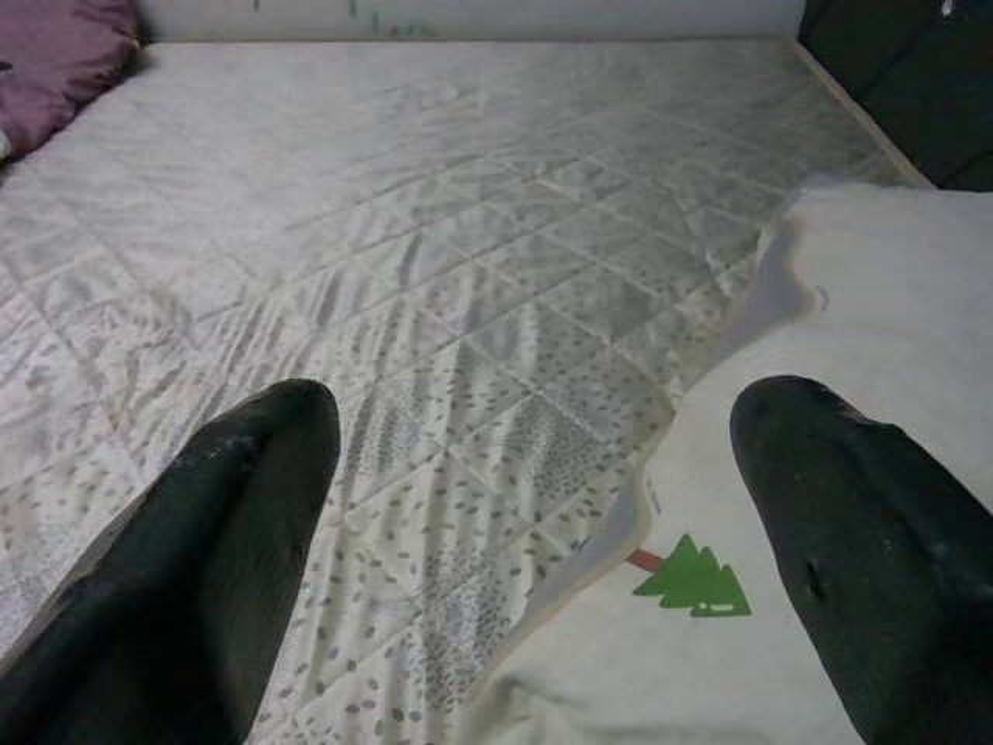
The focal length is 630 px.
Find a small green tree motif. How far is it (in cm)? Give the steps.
Position in the image: (692, 578)
Opposite edges: (660, 560), (721, 616)
Size in pixels = sqrt((721 - 660)^2 + (616 - 560)^2) = 83 px
Actual size ≈ 3.6 cm
Distance = focal length * actual size / size in pixels = 630 * 3.6 / 83 = 27.3 cm
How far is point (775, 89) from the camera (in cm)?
99.6
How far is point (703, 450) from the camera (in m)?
0.345
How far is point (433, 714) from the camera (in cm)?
36.7
